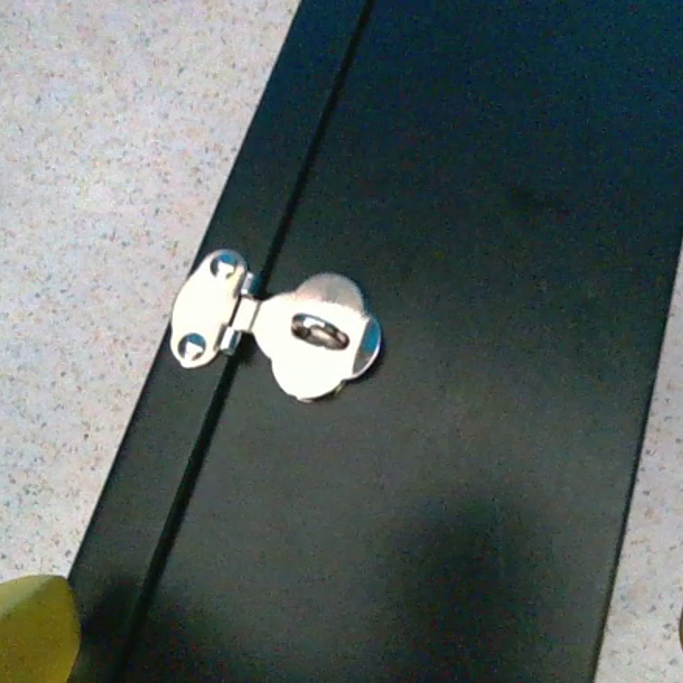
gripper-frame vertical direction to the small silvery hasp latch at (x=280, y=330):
up
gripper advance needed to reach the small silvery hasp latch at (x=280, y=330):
3.1 centimeters
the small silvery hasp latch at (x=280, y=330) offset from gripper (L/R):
left: 1.7 centimeters
